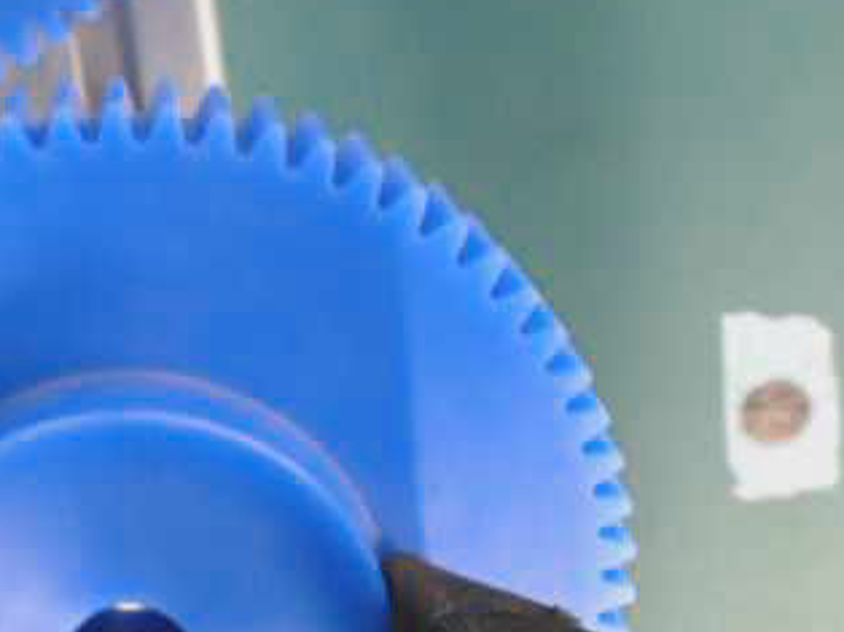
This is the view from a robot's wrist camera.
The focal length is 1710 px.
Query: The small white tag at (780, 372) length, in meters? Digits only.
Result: 0.031
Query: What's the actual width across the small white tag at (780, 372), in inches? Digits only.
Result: 0.7
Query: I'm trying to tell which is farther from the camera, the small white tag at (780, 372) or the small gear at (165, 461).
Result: small white tag
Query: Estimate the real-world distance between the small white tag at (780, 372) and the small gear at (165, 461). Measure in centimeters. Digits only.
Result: 17.8
